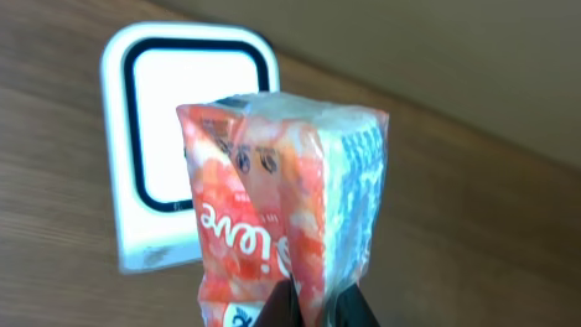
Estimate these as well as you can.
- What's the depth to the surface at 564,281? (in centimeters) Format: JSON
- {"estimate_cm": 39.7}
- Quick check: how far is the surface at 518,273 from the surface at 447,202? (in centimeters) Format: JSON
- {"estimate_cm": 10.3}
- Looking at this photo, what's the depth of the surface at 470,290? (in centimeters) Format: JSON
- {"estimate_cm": 34.4}
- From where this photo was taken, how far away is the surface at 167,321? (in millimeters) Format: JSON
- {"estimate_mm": 246}
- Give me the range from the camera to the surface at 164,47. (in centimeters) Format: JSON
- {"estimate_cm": 19.8}
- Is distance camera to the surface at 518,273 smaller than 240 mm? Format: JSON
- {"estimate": false}
